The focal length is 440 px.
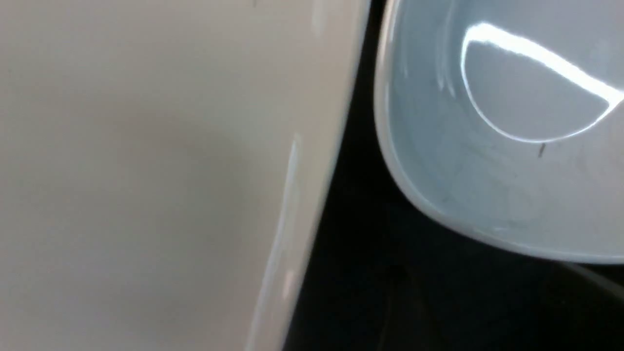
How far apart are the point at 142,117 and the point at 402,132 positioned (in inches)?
3.13

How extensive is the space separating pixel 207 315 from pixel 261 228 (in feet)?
0.12

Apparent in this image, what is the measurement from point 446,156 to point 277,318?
0.268ft

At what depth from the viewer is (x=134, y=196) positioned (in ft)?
0.47

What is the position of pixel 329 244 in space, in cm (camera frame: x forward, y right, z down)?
(15.8, 0.3, 2.2)

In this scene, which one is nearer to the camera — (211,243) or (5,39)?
(5,39)

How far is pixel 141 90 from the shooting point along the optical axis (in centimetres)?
13.2

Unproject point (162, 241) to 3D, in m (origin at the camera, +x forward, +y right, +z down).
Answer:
(0.150, -0.054, 0.019)

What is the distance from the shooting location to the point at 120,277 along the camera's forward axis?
0.15 meters

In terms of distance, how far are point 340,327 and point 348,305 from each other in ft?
0.03

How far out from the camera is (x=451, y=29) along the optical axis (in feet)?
0.45

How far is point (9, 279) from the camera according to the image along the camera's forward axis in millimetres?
147

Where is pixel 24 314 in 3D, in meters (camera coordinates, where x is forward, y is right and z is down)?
(0.151, -0.101, 0.044)

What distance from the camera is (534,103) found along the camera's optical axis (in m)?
0.15

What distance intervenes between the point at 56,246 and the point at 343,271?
9.7 cm

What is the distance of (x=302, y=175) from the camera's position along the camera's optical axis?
146mm

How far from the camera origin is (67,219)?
0.470ft

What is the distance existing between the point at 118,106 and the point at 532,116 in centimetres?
13.3

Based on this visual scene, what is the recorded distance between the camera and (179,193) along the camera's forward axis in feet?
0.48
